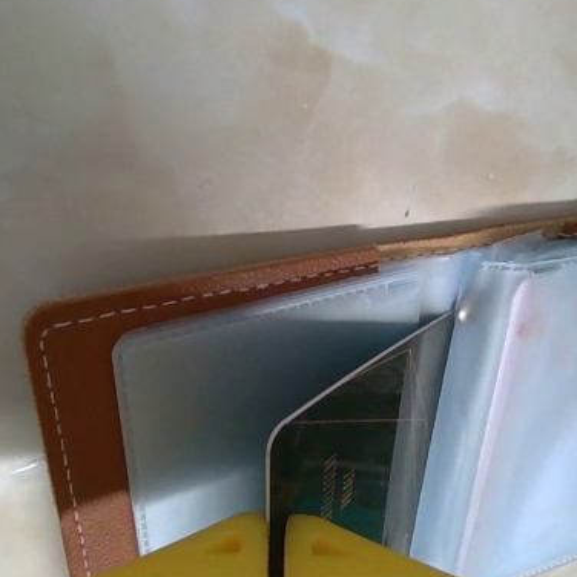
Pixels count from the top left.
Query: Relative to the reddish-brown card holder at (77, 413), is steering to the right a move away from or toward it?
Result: away from
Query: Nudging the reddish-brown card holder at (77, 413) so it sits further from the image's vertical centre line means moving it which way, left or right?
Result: left
